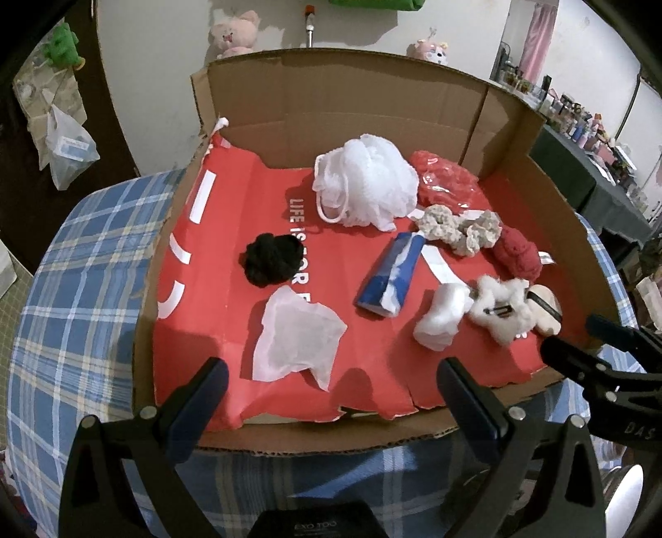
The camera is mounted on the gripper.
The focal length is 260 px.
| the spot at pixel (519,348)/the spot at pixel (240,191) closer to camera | spot at pixel (519,348) |
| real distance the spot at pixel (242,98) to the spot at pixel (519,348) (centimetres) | 33 |
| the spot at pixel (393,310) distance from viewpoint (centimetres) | 16 |
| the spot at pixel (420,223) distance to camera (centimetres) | 21 |
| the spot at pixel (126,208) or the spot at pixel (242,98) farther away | spot at pixel (126,208) |
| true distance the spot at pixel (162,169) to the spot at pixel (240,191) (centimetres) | 130 |
